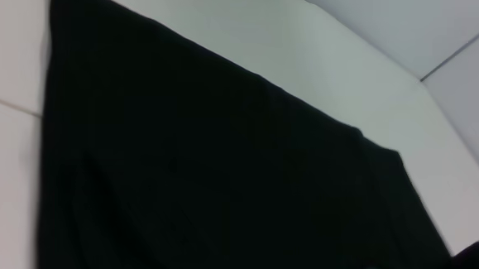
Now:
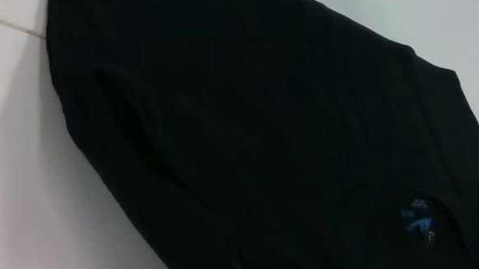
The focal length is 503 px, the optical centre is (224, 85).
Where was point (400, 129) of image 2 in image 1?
[352, 205]
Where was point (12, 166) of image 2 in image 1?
[16, 234]
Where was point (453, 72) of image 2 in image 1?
[397, 153]
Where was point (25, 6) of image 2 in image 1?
[26, 88]
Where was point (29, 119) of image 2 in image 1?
[30, 191]
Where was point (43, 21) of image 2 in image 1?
[40, 101]
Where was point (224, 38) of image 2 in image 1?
[197, 118]
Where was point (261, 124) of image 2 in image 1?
[231, 198]
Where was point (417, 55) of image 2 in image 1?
[364, 136]
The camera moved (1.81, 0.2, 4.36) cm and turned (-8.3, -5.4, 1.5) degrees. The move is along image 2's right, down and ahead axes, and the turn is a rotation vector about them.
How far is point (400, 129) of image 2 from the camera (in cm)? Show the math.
Same point in image 1: (352, 205)
Lens distortion: small
Corrected for the turn = (352, 205) rotated by (8.3, 5.4, -1.5) degrees = (402, 128)
Parallax in x = 402 - 400 = 2 px, too small to triangulate
Estimated depth ≈ 47.6 cm
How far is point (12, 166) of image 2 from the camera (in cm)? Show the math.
Same point in image 1: (16, 234)
Lens distortion: small
Corrected for the turn = (16, 234) rotated by (8.3, 5.4, -1.5) degrees = (78, 158)
Parallax in x = 78 - 12 = 66 px
Pixels from centre = 78 - 224 = -146 px
Depth = (focal length · move right - pixels from centre · move ahead) / parallax = (503 · 1.81 - (-146) · 4.36) / 66 = (910.43 - (-636.56)) / 66 = 1546.99 / 66 = 23.4 cm
